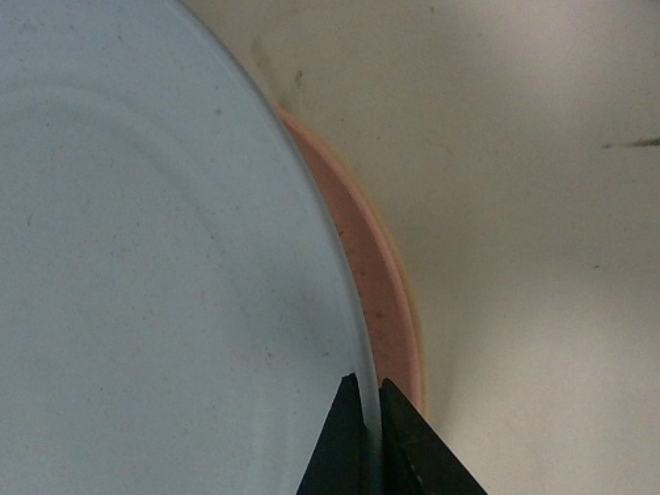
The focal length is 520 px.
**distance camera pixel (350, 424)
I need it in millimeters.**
84 mm

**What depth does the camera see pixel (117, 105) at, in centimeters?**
12.1 cm

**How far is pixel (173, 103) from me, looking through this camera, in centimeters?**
11.3 cm

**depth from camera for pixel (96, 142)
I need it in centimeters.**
12.5 cm

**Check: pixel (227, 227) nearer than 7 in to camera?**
yes

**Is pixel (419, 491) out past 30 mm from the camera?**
yes

